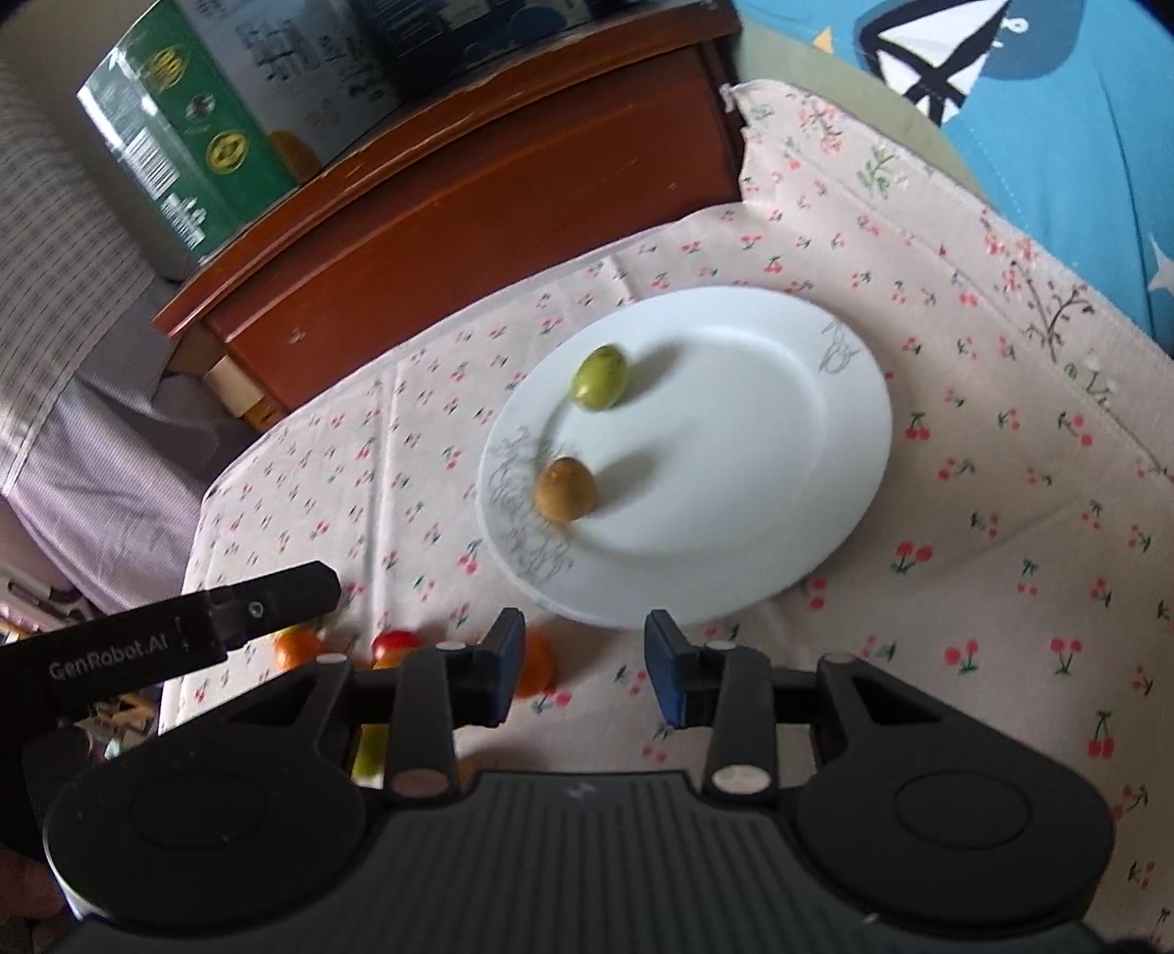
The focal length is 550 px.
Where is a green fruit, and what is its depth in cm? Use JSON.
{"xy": [600, 376], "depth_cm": 27.8}
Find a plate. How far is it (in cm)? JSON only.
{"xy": [771, 456], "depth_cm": 23.2}
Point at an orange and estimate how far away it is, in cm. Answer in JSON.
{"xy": [298, 646], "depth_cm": 25.8}
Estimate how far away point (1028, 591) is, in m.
0.149
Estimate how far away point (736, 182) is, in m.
0.355
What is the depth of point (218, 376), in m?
0.525
